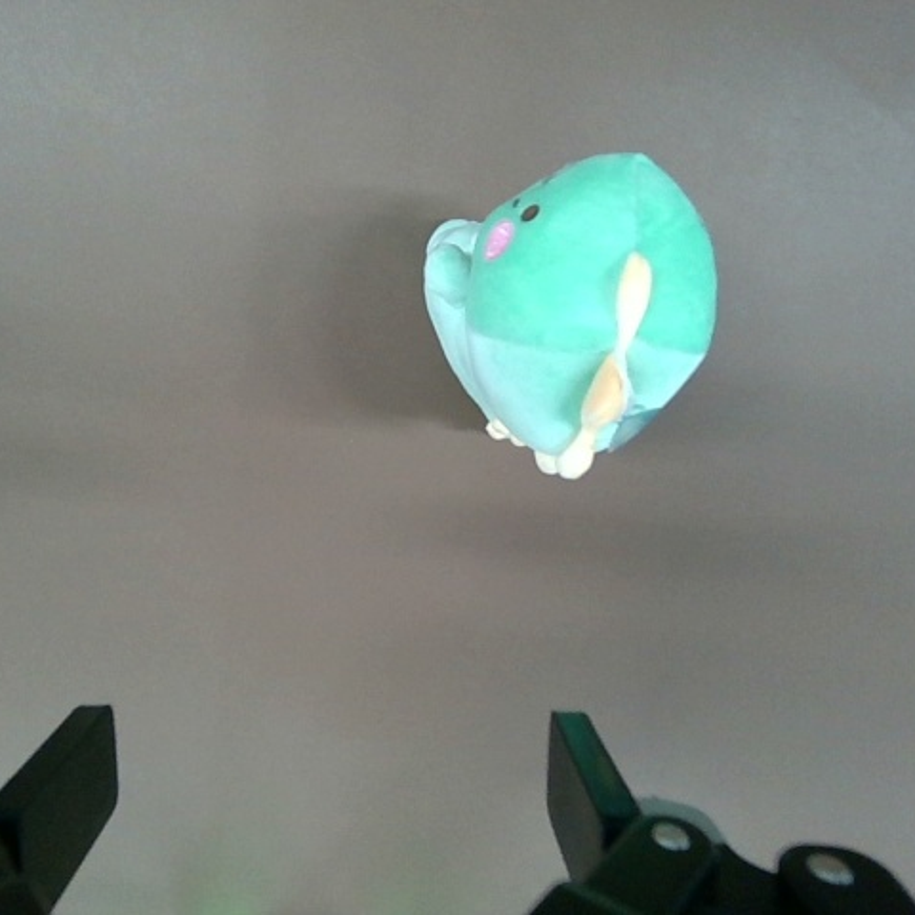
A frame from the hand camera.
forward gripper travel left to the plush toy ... 12.8 cm
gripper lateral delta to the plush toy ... 8.1 cm right
